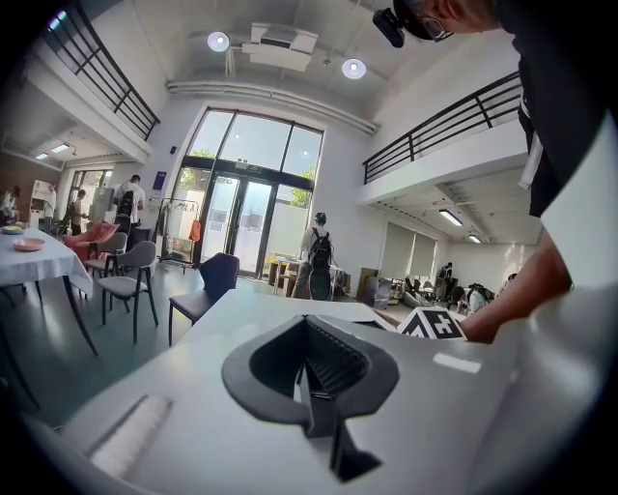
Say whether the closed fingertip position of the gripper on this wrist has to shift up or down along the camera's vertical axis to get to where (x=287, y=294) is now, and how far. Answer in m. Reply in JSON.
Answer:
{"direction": "down", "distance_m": 0.932}

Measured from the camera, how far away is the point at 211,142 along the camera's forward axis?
300.6cm

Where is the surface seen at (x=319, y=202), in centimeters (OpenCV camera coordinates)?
(33.4, -108.1, 359.9)

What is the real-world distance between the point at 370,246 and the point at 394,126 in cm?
335.7

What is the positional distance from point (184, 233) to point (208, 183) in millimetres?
1349

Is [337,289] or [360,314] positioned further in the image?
[337,289]

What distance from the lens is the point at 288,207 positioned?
3.617 meters

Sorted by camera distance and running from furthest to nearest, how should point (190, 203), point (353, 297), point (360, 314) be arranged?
point (353, 297) > point (190, 203) > point (360, 314)

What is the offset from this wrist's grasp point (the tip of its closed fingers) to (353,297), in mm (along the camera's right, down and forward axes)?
(1365, 1441, 3828)

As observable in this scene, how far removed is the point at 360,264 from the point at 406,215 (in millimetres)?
2422

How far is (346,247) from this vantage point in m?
3.862

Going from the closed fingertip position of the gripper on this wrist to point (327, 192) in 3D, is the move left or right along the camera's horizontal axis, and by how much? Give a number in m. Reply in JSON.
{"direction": "right", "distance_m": 0.561}

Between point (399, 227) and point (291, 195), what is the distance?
3711mm

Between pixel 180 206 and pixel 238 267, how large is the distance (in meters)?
2.999

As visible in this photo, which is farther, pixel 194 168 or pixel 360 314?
pixel 194 168

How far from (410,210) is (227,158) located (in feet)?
17.741

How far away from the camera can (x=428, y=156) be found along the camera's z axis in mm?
1782

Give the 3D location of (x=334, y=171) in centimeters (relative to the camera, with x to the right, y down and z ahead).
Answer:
(77.6, -199.8, 367.5)

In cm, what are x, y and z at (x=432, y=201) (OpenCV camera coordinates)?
(308.4, -106.8, 283.9)

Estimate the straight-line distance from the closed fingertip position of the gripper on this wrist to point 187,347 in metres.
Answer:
0.344

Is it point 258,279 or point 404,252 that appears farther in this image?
point 404,252

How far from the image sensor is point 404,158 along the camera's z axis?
250.5 centimetres

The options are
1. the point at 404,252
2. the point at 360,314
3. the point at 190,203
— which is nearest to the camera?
the point at 360,314

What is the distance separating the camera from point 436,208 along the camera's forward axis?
3.090 metres

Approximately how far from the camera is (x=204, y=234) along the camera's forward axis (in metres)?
3.121

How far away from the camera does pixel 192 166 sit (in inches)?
113.11

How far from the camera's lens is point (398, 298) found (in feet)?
13.741
